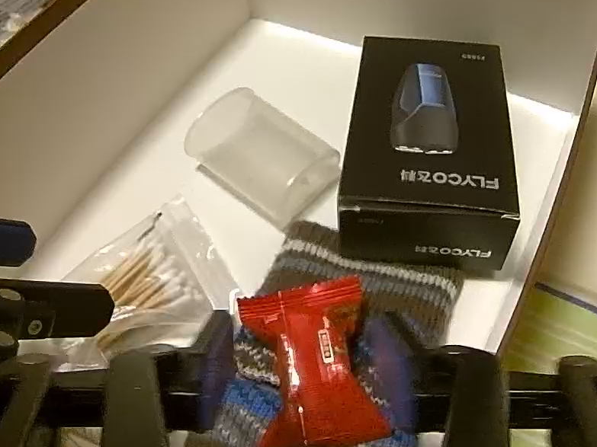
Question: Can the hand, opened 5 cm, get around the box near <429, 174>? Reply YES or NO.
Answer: NO.

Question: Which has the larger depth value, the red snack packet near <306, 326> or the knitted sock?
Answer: The knitted sock.

